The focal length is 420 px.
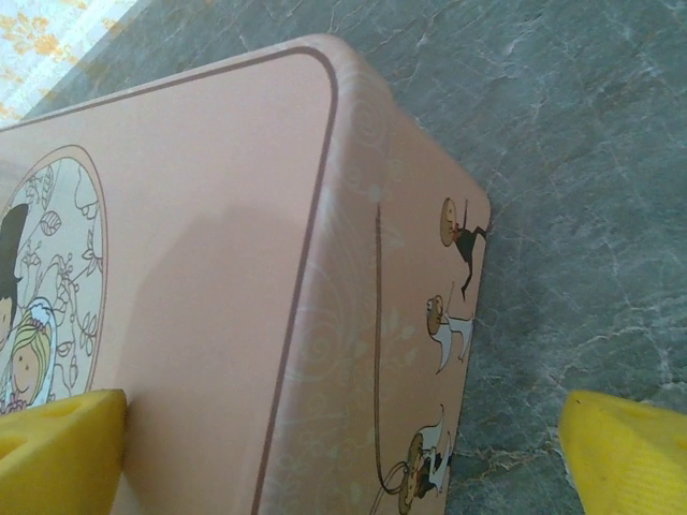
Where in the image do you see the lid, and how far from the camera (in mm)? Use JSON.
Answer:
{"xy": [194, 279], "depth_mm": 89}

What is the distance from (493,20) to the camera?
0.153 m

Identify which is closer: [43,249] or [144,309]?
[144,309]

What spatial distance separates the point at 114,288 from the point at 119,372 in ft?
0.073

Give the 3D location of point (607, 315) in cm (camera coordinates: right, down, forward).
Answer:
(7.2, 1.7, 11.6)

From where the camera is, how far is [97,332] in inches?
4.25

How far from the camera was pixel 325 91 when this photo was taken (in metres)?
0.077

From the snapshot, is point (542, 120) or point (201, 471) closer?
point (201, 471)

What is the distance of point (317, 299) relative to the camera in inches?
2.76

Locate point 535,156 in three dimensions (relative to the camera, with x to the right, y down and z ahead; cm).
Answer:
(6.1, -3.2, 13.5)

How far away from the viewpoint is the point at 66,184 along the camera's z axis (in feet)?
0.452

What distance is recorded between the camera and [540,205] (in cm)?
13.2

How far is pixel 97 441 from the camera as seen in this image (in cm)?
8.2

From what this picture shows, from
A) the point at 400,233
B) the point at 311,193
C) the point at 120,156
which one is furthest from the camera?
the point at 120,156

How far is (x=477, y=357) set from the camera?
0.134m

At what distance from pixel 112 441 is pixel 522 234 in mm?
123

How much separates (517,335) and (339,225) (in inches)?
3.26

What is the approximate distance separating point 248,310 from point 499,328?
0.087 m
